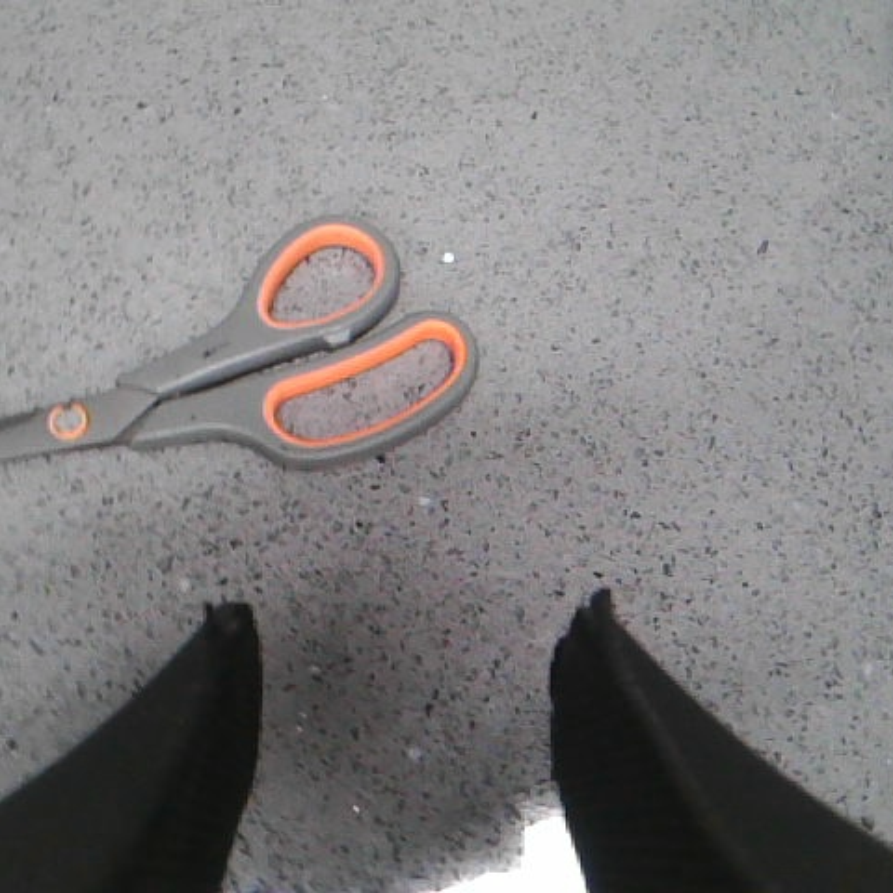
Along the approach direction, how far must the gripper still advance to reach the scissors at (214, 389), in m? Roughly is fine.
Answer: 0.16 m in the pointing direction.
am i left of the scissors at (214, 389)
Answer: no
